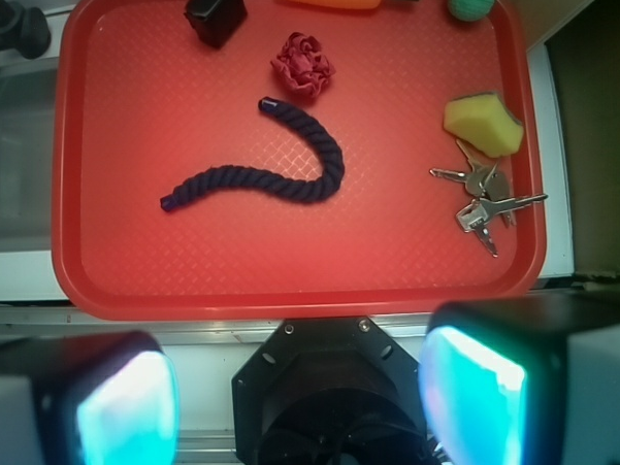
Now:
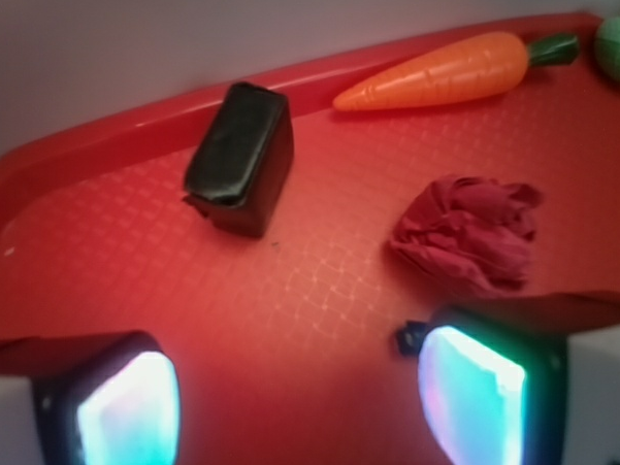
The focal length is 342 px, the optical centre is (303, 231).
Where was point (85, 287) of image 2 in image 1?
[133, 52]
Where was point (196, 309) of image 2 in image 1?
[180, 73]
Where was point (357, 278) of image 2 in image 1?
[256, 80]
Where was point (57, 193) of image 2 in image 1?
[129, 6]
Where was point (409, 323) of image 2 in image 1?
[268, 99]
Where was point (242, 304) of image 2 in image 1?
[201, 76]
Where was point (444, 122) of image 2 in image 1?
[333, 18]
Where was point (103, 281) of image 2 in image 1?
[142, 52]
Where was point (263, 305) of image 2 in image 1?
[210, 79]
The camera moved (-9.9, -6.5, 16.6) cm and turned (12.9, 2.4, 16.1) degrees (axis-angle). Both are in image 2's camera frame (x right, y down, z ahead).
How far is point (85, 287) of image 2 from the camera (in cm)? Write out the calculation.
Same point in image 1: (133, 52)
Lens distortion: too large to triangulate
Estimated depth ≈ 13.6 cm
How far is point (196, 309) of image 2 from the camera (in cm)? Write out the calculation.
Same point in image 1: (180, 73)
Lens distortion: small
With the camera's turn undone = (180, 73) rotated by (-12.9, -2.4, -16.1) degrees = (145, 195)
Shift in y = 195 - 309 = -114 px
Pixels from centre = 195 - 231 = -36 px
Depth = (focal length × move down - pixels from centre × move ahead) / shift = (342 × (-6.5) - (-36) × 16.6) / (-114) = (-2223 - (-597.6)) / (-114) = -1625.4 / (-114) = 14.3 cm
